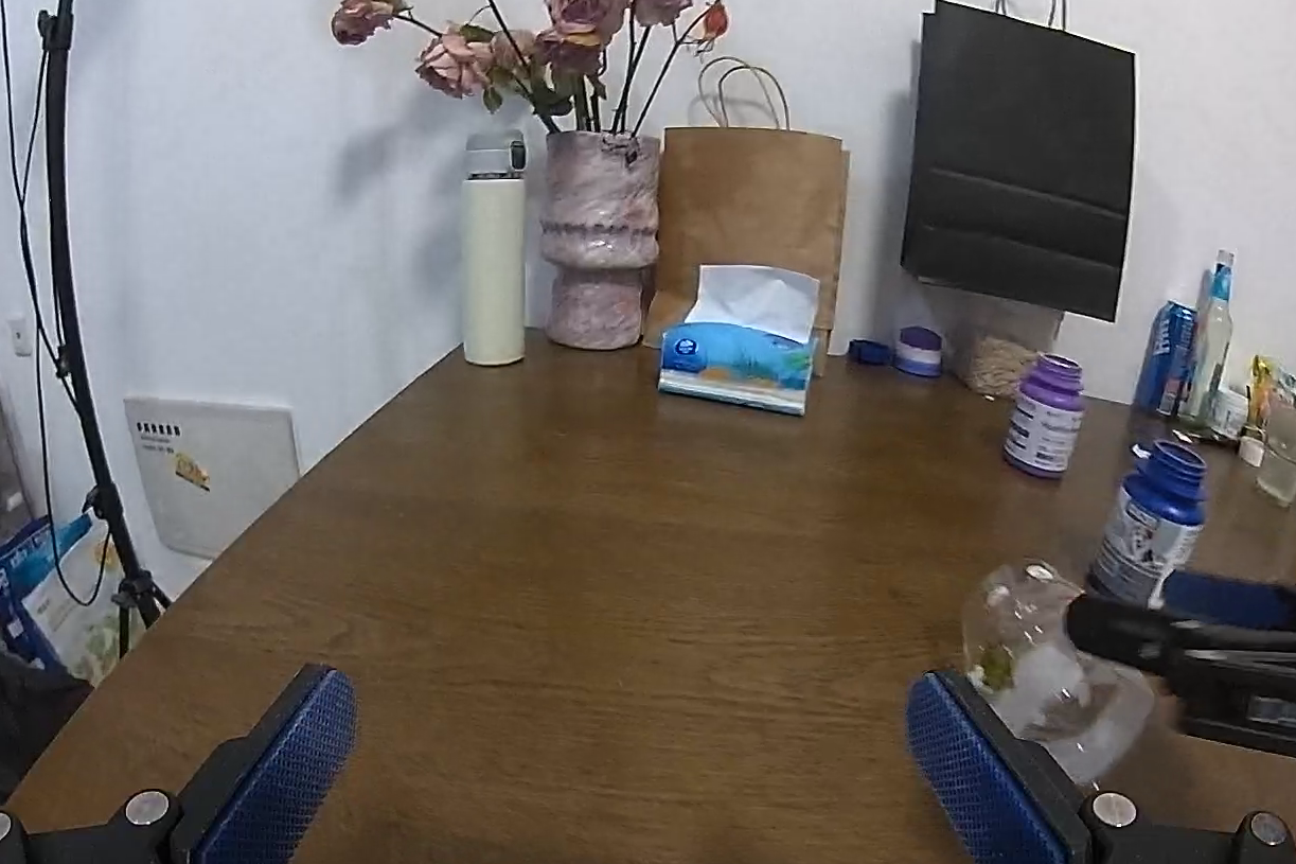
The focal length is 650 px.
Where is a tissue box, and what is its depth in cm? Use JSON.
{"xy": [725, 362], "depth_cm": 56.1}
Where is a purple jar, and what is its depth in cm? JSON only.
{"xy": [1048, 410], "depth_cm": 46.3}
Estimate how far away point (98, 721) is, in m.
0.20
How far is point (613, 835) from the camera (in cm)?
20.0
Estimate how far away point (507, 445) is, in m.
0.47
